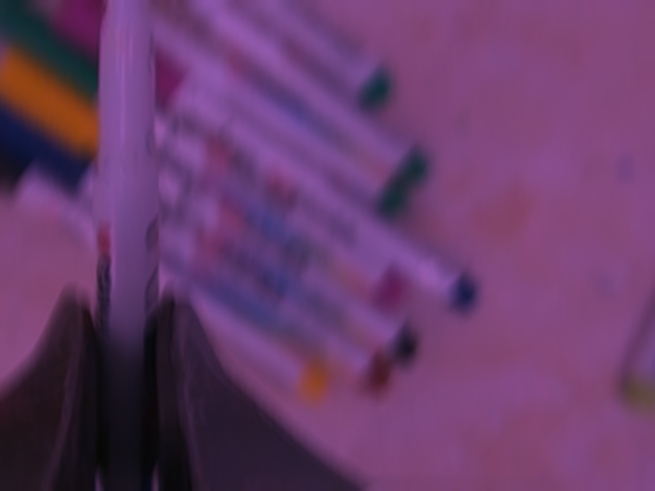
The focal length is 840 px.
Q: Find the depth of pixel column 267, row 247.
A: 23 centimeters
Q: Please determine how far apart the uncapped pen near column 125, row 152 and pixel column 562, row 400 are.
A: 17 centimeters
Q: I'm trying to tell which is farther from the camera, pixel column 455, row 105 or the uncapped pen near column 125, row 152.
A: pixel column 455, row 105
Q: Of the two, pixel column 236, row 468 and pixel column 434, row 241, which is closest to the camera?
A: pixel column 236, row 468
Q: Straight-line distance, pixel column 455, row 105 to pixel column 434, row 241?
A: 4 centimeters
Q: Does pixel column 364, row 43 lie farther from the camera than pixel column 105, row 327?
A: yes
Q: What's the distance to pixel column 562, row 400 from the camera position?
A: 26 centimeters
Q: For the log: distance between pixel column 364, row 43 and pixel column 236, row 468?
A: 19 centimeters
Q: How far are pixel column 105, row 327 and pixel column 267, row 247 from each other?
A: 11 centimeters
